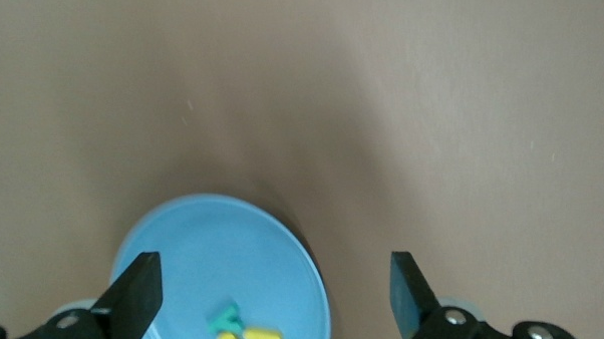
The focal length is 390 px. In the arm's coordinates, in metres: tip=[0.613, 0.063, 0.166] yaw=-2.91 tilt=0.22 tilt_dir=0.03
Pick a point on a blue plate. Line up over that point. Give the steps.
Blue plate: at (228, 254)
Spot straight below the gripper: (333, 175)
Gap right in the picture: about -0.095 m
Gap up in the picture: about -0.073 m
Picture right, in the arm's axes = (cos(yaw), sin(yaw)) = (cos(-2.91), sin(-2.91)) = (-0.973, -0.230)
Picture up, in the arm's axes = (-sin(yaw), cos(yaw)) = (0.230, -0.973)
Move = gap right * picture right + gap up * picture up = -0.095 * (-0.973, -0.230) + (-0.073) * (0.230, -0.973) = (0.076, 0.093) m
New position = tip + move = (0.613, 0.063) + (0.076, 0.093) = (0.689, 0.156) m
Length of the move = sqrt(0.076^2 + 0.093^2) = 0.120 m
Lined up before moving (within 0.02 m)? 0.120 >= 0.02, so no
